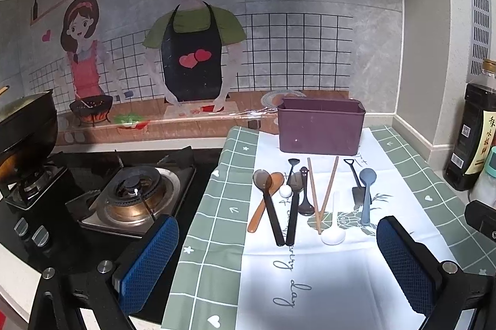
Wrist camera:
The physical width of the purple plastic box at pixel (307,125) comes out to 18cm.
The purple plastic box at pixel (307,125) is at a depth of 49cm.
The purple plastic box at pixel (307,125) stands 10cm high.
